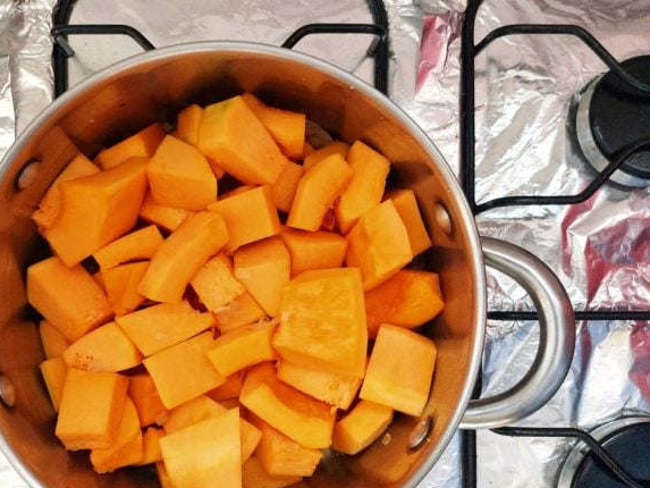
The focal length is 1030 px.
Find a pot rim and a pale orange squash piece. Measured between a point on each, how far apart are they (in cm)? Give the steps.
Pot rim: at (467, 236), depth ≈ 47.3 cm
Pale orange squash piece: at (323, 321), depth ≈ 49.3 cm
Offset across the image ≈ 7.5 cm
Depth offset = 49.3 − 47.3 = 2.0 cm
Straight-line distance = √(offset across the image² + depth offset²) = √(7.5² + 2.0²) = 7.8 cm
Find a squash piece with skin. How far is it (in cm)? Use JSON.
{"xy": [183, 257], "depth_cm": 49.9}
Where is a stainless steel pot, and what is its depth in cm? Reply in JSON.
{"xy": [19, 343], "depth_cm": 52.8}
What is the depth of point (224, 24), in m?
0.58
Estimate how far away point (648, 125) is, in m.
0.56
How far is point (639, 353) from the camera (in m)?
0.57
